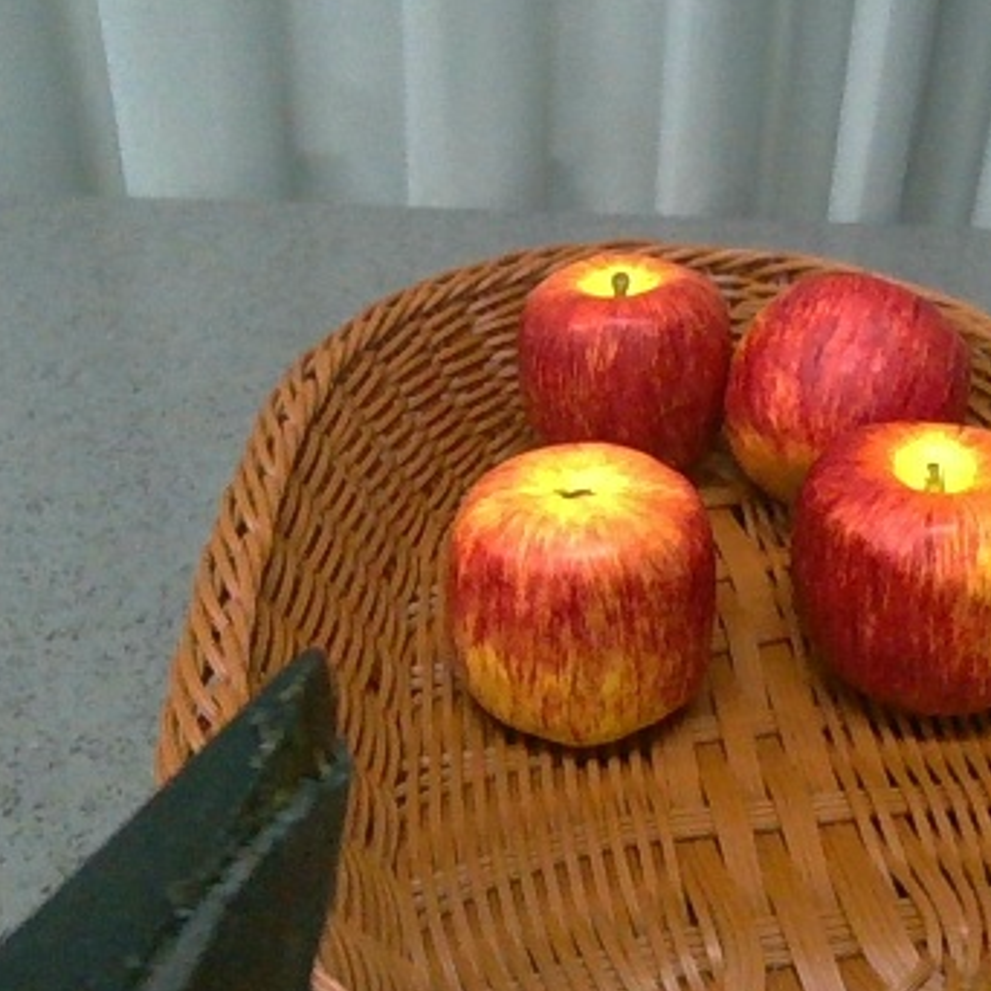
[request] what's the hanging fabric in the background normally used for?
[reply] A curtain is normally used to cover a window or screen off an area.
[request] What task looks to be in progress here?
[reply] The gripper seems to be picking apples from the basket or placing them in it.
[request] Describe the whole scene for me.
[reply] A brown woven basket holding four red and yellow apples sits on a speckled grey surface. A pale curtain hangs behind it, and a dark gripper finger reaches in from the lower left.
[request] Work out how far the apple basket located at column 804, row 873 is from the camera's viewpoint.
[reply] 10.0 inches
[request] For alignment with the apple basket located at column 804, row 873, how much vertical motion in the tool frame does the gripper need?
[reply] down 5.6 inches
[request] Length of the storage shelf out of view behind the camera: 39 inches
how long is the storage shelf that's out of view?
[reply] 39 inches
